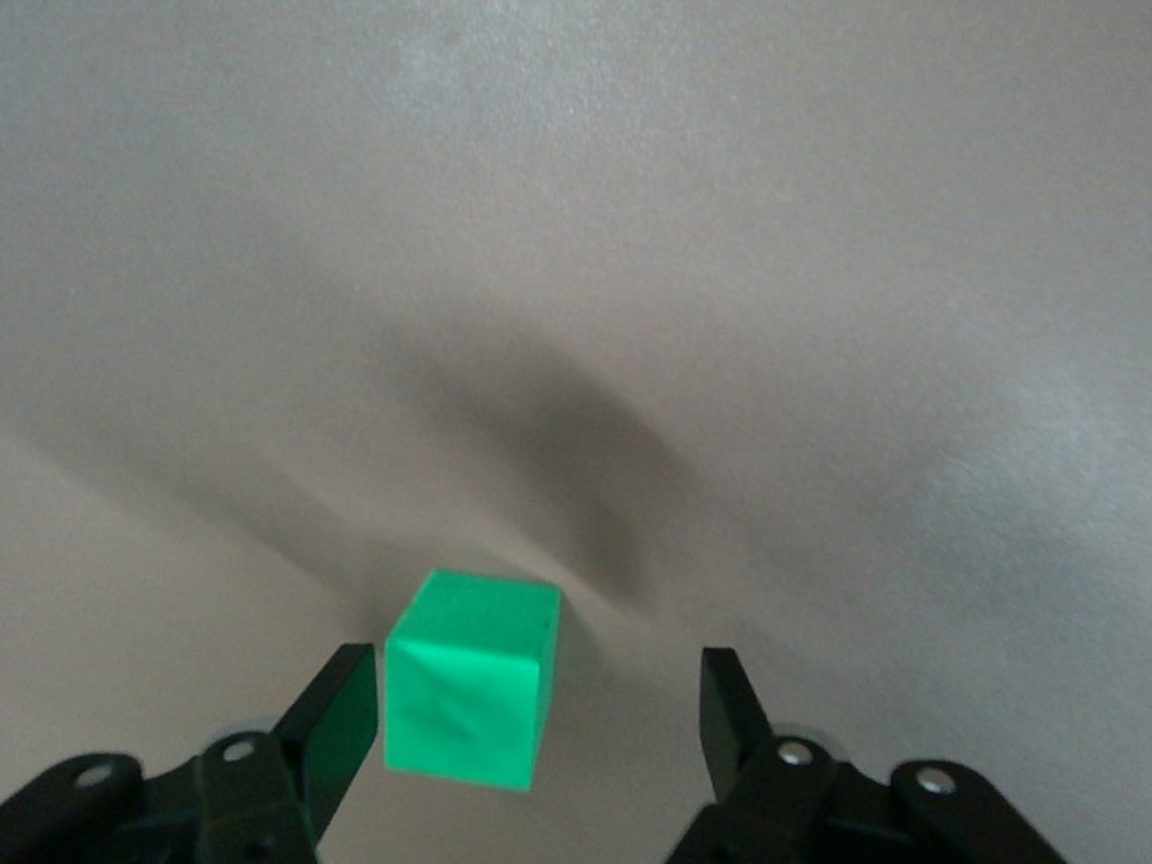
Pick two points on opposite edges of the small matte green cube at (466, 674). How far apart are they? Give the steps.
Real span ~ 4.4 cm
Edges: (452, 778), (481, 576)
Span in pixels = sqrt((481 - 452)**2 + (778 - 576)**2) = 204 px
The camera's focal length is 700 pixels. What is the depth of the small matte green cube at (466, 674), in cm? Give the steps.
Depth = focal length * real span / span in pixels = 700 * 4.4 / 204 = 15.1 cm
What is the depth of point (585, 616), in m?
0.171
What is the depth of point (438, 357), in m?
0.157
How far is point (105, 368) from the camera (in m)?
0.167
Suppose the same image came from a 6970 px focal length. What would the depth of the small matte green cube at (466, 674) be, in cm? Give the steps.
Depth = focal length * real span / span in pixels = 6970 * 4.4 / 204 = 150.3 cm
